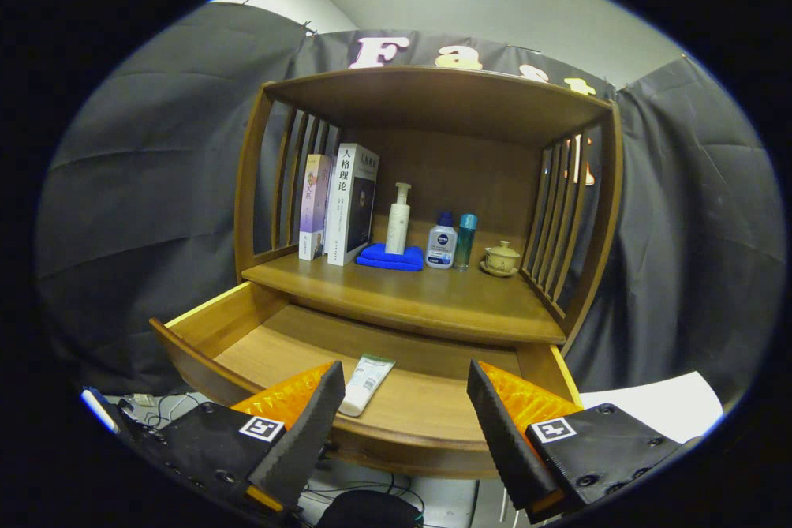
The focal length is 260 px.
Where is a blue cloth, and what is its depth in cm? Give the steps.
Location: (373, 256)
Opposite edges: (360, 253), (423, 260)
Span in pixels = √((423 − 360)² + (260 − 253)²) = 63 px
Real span ≈ 12.7 cm
Distance from the camera = focal length × real span / span in pixels = 260 × 12.7 / 63 = 52.4 cm
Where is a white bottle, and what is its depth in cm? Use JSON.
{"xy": [397, 208], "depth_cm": 54.5}
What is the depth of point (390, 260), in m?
0.511
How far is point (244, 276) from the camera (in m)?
0.377
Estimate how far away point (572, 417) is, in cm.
6.4
